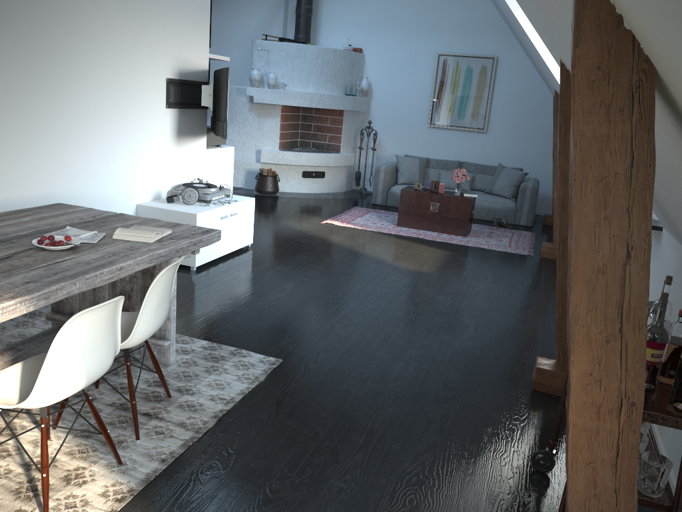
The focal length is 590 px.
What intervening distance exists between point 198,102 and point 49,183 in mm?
1973

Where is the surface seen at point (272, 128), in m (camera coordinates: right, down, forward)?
(-1.10, -2.03, 9.42)

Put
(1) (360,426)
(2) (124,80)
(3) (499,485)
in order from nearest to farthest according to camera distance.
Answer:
(3) (499,485)
(1) (360,426)
(2) (124,80)

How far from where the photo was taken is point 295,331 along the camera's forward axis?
4.01 metres

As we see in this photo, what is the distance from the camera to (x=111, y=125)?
185 inches

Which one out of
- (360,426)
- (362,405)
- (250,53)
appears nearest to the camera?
(360,426)

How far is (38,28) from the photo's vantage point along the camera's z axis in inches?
153

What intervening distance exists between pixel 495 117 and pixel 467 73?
85cm

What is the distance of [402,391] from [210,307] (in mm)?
1673

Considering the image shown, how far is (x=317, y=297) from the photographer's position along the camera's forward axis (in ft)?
15.5

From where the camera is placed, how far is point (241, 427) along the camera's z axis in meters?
2.82

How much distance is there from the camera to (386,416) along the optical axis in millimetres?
3036

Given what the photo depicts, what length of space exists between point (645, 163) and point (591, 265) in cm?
23

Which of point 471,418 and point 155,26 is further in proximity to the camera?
point 155,26

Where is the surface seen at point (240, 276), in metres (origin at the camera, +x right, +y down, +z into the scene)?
(-0.87, 0.17, 5.09)

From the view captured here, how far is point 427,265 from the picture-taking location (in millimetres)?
6001

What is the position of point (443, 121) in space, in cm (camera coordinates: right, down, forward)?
(170, -224, 982)

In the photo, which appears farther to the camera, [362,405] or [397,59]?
[397,59]

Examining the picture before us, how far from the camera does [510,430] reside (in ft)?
9.88

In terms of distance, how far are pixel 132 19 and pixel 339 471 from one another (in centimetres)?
393

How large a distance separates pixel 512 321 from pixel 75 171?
3.52 m

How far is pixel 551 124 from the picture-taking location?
9.32 m

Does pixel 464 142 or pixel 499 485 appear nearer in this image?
pixel 499 485
